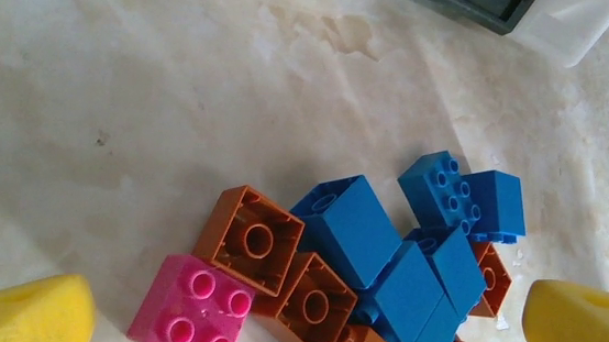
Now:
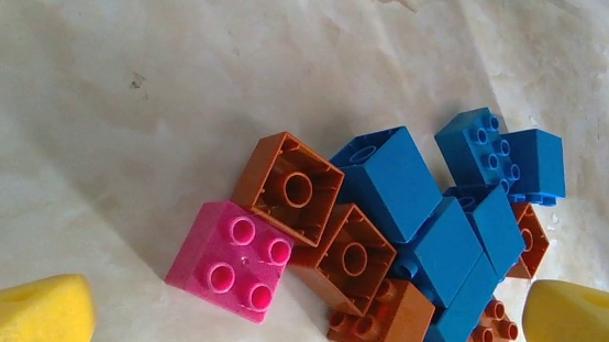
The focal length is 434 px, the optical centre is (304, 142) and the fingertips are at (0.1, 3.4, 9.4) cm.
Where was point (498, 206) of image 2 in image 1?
[458, 247]
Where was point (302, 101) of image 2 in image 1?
[266, 151]
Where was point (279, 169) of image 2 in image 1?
[243, 219]
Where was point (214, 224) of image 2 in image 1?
[174, 279]
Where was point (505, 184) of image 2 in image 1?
[465, 225]
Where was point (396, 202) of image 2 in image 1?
[355, 250]
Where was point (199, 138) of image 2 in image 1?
[163, 191]
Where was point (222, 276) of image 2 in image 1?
[181, 331]
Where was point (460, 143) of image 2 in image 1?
[421, 186]
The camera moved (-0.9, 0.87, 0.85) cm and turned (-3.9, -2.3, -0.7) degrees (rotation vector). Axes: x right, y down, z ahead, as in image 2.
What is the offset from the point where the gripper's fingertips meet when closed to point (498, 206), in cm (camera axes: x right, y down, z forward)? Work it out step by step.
In image 1: (458, 247)
Lens distortion: small
With the camera's turn undone = (458, 247) rotated by (3.9, 2.3, 0.7) degrees = (474, 219)
Shift in x = 474 - 498 = -24 px
Pixels from centre = 474 - 304 = 170 px
Depth = (focal length * move right - pixels from centre * move ahead) / shift = (434 * (-0.9) - 170 * 0.85) / (-24) = (-390.6 - 144.5) / (-24) = -535.1 / (-24) = 22.3 cm
Right of the camera = (x - centre x) * depth / focal length = (498 - 304) * 22.3 / 434 = 10.0 cm
Down from the camera = (y - centre y) * depth / focal length = (206 - 142) * 22.3 / 434 = 3.3 cm
Offset = (right, down, depth) - fingertips = (10.0, 3.3, 22.3) - (0.1, 3.4, 9.4) = (9.9, -0.1, 12.9) cm
If I closed now, would that point be between the fingertips? no
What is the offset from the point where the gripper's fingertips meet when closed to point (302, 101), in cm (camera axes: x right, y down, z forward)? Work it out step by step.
In image 1: (266, 151)
Lens distortion: small
With the camera's turn undone = (266, 151) rotated by (3.9, 2.3, 0.7) degrees = (284, 121)
Shift in y = 121 - 101 = 20 px
Pixels from centre = 121 - 142 = -21 px
Depth = (focal length * move down - pixels from centre * move ahead) / shift = (434 * 0.87 - (-21) * 0.85) / 20 = (377.58 - (-17.85)) / 20 = 395.43 / 20 = 19.8 cm
Right of the camera = (x - centre x) * depth / focal length = (302 - 304) * 19.8 / 434 = -0.1 cm
Down from the camera = (y - centre y) * depth / focal length = (101 - 142) * 19.8 / 434 = -1.9 cm
Offset = (right, down, depth) - fingertips = (-0.1, -1.9, 19.8) - (0.1, 3.4, 9.4) = (-0.2, -5.3, 10.4) cm
If I closed now, would that point be between the fingertips? no
